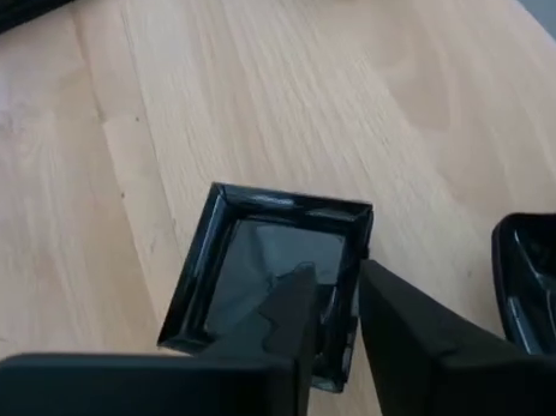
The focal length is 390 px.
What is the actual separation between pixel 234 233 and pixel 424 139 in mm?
90

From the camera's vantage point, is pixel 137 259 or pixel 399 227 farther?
pixel 137 259

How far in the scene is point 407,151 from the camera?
163 millimetres

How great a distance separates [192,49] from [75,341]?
310 millimetres

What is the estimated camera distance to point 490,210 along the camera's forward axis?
0.146m

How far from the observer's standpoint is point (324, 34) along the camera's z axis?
7.82 inches

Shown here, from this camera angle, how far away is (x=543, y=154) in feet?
0.491

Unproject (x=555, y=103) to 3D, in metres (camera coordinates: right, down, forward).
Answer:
(0.117, -0.044, 0.157)

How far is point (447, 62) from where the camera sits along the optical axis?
0.177 meters

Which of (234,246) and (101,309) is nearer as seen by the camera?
(234,246)

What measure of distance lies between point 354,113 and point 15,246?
34.9cm

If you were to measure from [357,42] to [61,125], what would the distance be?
352mm

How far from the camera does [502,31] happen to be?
0.580 ft

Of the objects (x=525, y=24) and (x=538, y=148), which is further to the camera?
(x=525, y=24)

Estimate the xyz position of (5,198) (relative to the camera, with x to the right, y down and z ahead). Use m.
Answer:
(-0.271, -0.010, 0.395)

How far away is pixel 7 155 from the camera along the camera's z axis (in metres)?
0.418

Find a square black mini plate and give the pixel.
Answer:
(270, 279)

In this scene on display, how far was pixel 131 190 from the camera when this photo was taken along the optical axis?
369 mm
